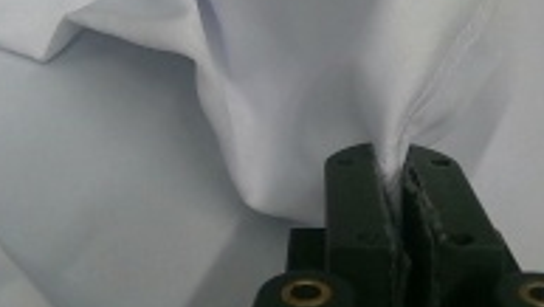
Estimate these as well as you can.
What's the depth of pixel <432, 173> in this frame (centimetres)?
8.9 centimetres
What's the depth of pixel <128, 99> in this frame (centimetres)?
13.6 centimetres
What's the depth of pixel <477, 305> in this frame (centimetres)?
6.9 centimetres
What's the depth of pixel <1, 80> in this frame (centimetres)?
13.9 centimetres
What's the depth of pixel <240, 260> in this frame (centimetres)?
12.0 centimetres
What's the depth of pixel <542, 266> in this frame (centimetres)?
12.1 centimetres
